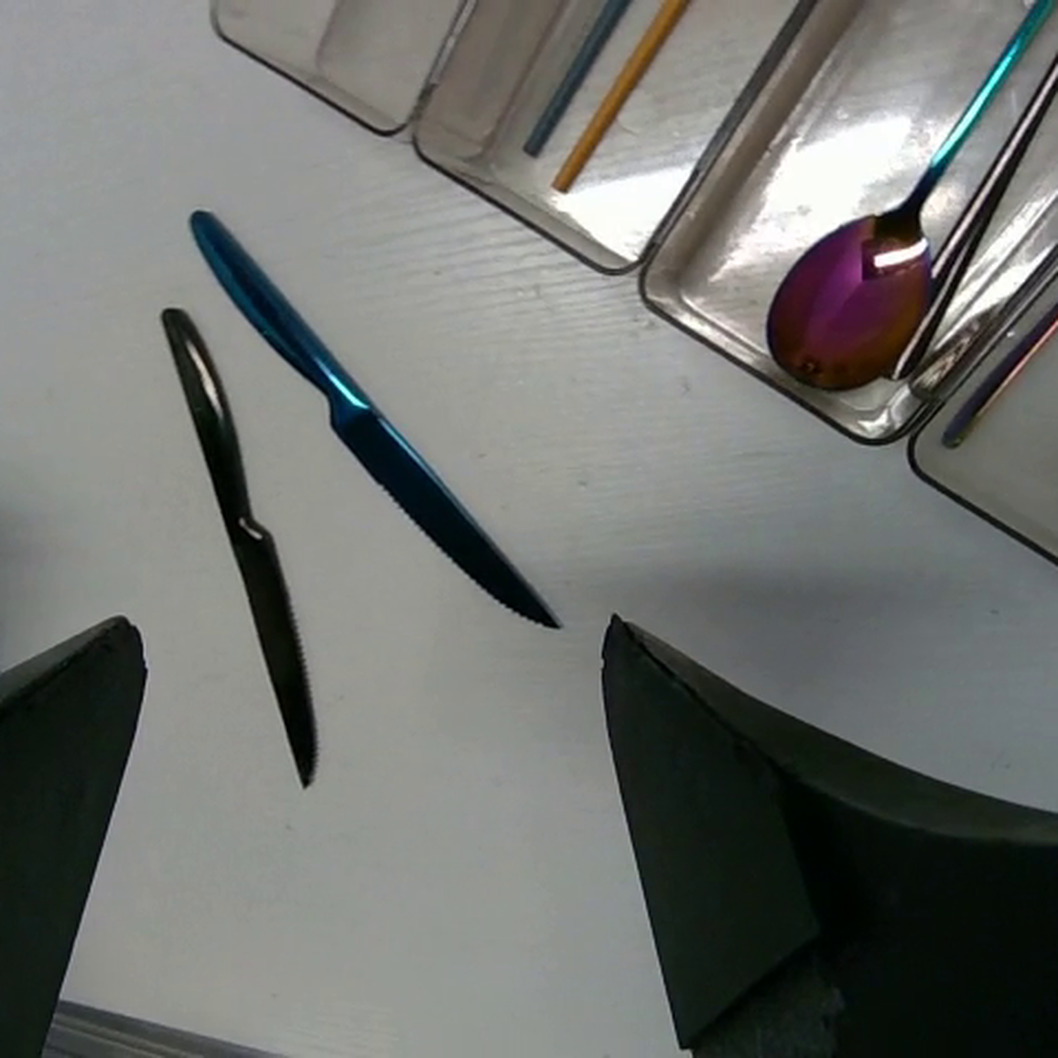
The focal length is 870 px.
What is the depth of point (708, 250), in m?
0.27
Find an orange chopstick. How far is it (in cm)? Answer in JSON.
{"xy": [622, 93], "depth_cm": 27.2}
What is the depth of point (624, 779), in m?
0.14
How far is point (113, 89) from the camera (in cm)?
35.3
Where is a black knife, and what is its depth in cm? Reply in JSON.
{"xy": [243, 532], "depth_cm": 37.3}
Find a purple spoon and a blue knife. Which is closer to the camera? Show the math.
Purple spoon: pixel (838, 298), depth ≈ 23.9 cm
Blue knife: pixel (366, 430), depth ≈ 33.8 cm
Compare the depths: 23.9 < 33.8
Closer to the camera: purple spoon
